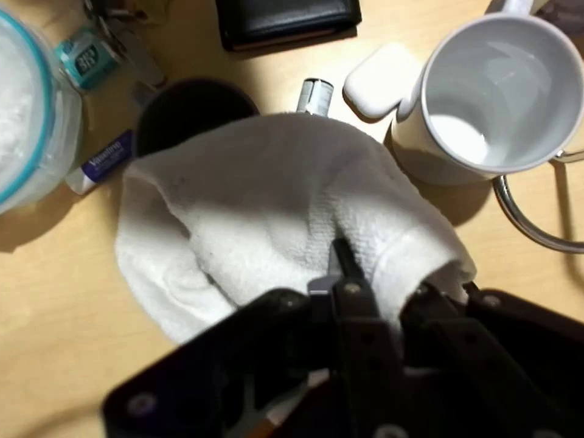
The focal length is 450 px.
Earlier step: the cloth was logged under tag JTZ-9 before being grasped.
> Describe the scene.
A black robotic gripper reaches over a light wooden table and holds a crumpled cloth. Around the cloth are a mug, a dark round container, a battery, a small rounded case and a dark wallet. A clear tub with a blue rim sits at the left edge, near some keys and a small tube.
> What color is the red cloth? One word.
White
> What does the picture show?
A black gripper is handling a cloth on a wooden table scattered with everyday items.
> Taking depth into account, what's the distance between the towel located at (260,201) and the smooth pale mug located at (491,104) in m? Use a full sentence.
Measured point to point, the towel located at (260,201) and the smooth pale mug located at (491,104) are 0.233 m apart.
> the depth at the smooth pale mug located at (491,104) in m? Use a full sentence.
From the look of it, the smooth pale mug located at (491,104) is 0.332 m from the camera.
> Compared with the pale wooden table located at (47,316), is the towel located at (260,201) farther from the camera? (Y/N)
N
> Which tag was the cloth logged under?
Tag JTZ-9
